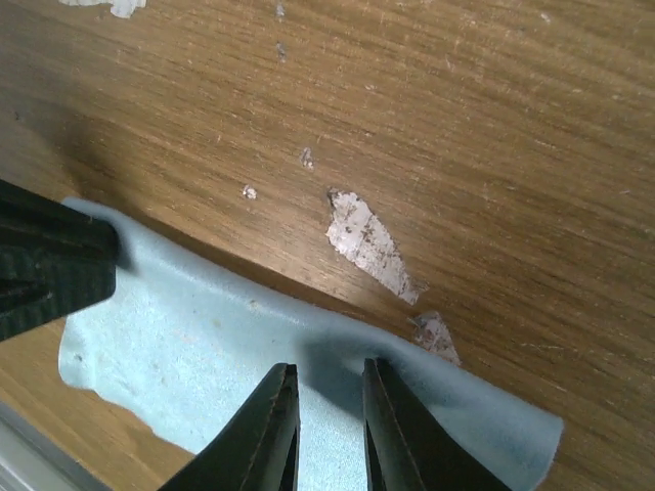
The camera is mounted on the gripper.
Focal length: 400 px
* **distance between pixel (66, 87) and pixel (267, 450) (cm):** 11.7
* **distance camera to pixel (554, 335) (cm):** 7.9
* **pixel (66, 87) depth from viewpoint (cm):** 11.7
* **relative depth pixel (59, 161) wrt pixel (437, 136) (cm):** 4.5
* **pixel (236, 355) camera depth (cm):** 10.9
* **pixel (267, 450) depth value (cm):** 6.3
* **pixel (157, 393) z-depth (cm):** 12.5
